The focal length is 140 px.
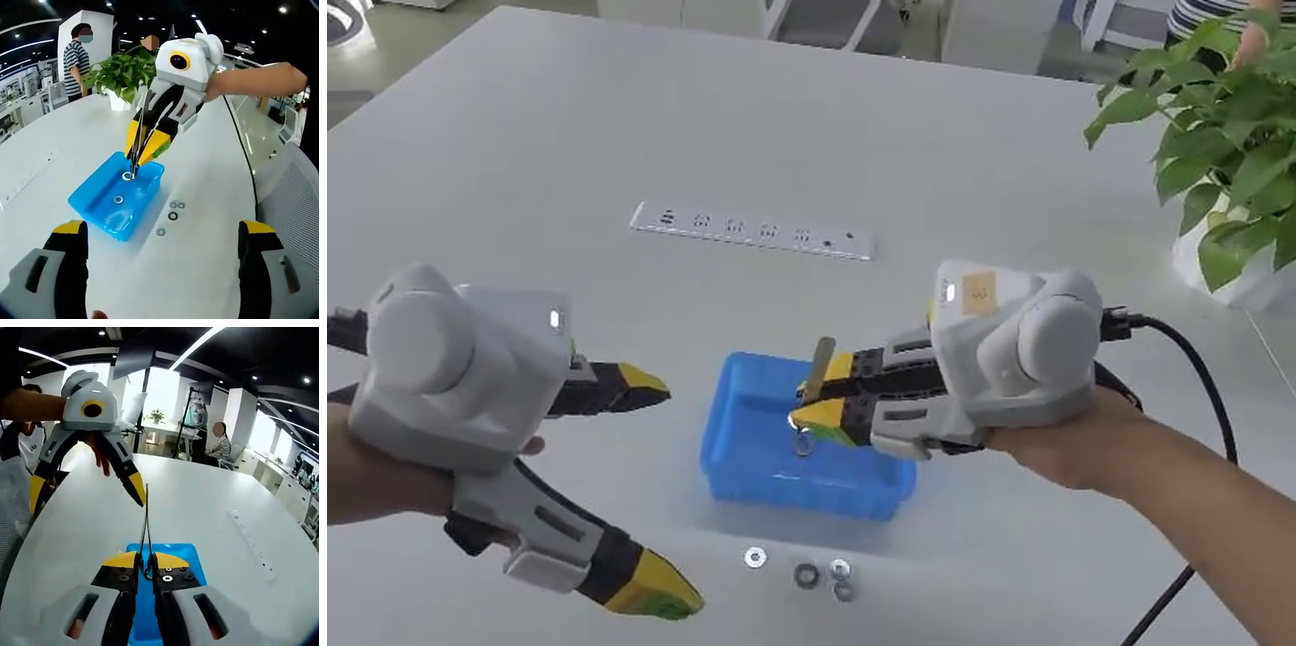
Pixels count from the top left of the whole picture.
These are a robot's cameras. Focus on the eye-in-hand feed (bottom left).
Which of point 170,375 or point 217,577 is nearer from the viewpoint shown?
point 217,577

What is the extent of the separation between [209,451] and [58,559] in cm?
233.4

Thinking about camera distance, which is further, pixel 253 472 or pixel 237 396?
pixel 237 396

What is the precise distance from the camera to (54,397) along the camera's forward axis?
5.85 inches

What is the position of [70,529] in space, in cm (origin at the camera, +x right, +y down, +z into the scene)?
(-19.3, 9.6, 25.2)

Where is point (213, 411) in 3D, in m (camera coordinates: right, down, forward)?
(1.700, -2.278, 3.638)

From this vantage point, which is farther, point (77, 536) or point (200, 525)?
point (200, 525)

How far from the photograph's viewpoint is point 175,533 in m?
0.322

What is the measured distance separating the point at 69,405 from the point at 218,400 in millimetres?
4670

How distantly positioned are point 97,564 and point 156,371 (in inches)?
175.99

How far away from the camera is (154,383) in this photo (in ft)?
10.529

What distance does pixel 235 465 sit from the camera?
1.999m

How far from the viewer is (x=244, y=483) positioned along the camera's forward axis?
754 mm

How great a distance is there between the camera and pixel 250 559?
0.278 metres

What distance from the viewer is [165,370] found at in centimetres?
304.0

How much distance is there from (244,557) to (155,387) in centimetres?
422.5

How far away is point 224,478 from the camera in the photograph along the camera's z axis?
733 millimetres
